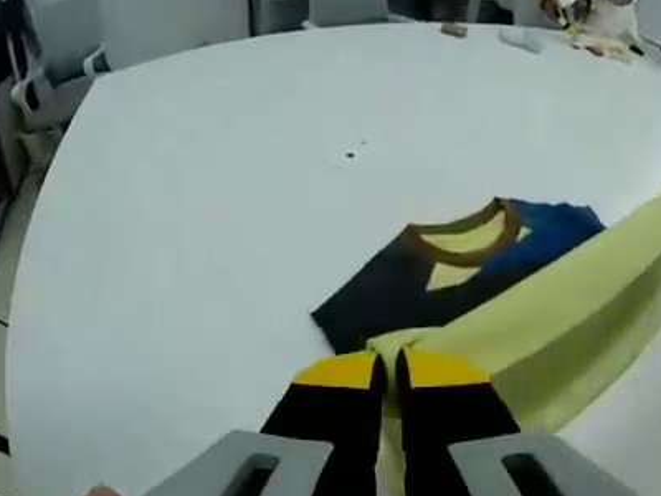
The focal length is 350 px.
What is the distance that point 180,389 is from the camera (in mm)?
252

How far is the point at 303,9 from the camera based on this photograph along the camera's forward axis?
156.4cm

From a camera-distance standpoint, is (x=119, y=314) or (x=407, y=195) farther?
(x=407, y=195)

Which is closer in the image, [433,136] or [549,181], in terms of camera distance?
[549,181]

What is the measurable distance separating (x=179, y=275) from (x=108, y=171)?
0.250m

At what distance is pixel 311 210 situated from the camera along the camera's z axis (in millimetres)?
376

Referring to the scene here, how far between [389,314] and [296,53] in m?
0.641

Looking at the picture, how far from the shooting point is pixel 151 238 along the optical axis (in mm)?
353

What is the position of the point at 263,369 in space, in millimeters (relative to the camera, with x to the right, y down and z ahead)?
(-56, 97, 266)

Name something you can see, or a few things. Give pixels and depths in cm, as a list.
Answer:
- brown collar (463, 237): 33.8 cm
- shirt (587, 295): 13.6 cm
- white table (240, 128): 48.8 cm

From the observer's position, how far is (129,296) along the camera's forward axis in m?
0.307

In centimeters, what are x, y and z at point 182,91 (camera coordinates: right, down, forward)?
(-29.8, -28.2, 58.5)

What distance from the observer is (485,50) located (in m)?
0.752

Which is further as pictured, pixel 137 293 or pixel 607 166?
pixel 607 166

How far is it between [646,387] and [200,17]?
2.673 meters

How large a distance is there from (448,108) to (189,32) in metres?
2.225

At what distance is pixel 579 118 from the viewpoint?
52.0cm

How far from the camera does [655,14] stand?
7.504 feet
